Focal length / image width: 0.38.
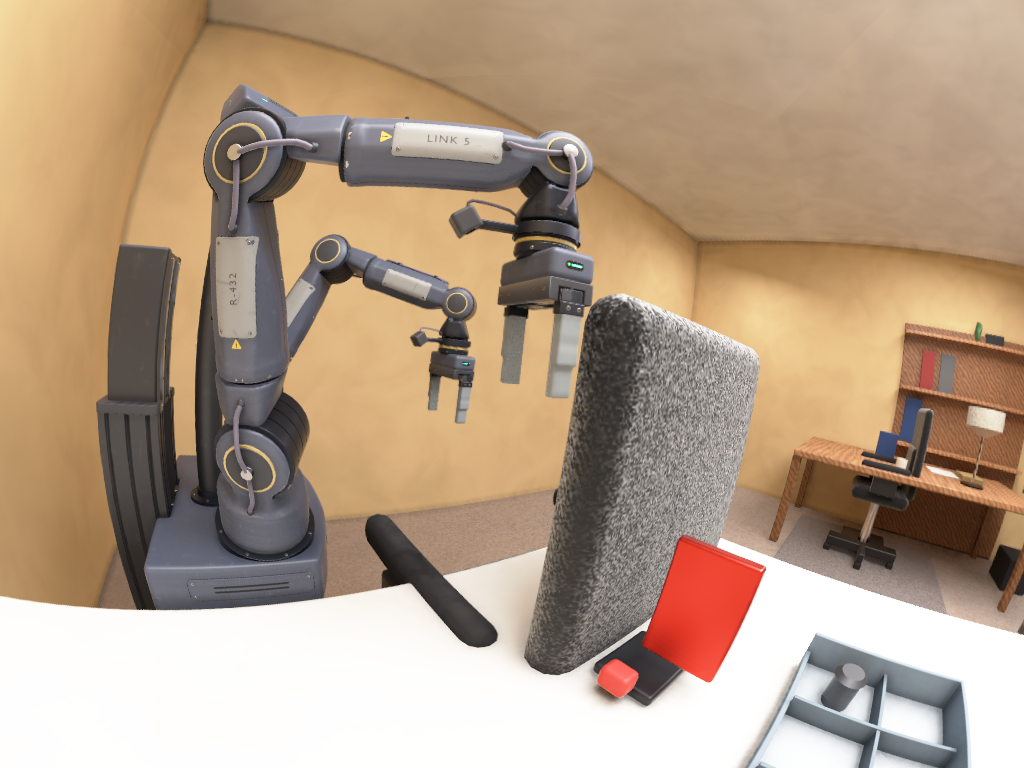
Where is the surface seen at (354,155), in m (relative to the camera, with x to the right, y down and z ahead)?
(-0.142, -0.206, 0.294)

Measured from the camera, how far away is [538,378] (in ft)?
9.329

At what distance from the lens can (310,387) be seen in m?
1.854

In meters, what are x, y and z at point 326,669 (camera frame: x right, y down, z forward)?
(-0.207, 0.318, 0.323)

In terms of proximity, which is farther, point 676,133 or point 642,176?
point 642,176

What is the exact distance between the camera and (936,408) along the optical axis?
2.039m

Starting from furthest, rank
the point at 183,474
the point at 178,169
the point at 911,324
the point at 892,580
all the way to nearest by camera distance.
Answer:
the point at 911,324 > the point at 892,580 > the point at 178,169 > the point at 183,474

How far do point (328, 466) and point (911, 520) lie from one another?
187.52 inches

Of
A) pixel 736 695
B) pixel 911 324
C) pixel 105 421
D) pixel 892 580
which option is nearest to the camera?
pixel 736 695

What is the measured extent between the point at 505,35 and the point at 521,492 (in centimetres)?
298.8

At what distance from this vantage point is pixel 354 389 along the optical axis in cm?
201.2

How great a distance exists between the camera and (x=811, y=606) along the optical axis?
19.31 inches

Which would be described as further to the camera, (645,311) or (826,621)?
(826,621)

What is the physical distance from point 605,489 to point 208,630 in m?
0.498

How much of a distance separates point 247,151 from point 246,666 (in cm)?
51.9

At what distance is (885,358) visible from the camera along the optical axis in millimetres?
2500

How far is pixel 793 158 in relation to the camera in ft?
6.154

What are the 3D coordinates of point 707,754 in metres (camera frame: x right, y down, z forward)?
(0.202, 0.383, 0.241)

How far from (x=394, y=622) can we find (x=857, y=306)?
4311mm

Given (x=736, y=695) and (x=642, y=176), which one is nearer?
(x=736, y=695)

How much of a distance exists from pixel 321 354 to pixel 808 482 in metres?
4.272

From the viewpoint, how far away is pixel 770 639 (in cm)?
42.2

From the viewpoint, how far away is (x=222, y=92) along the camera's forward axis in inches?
47.37
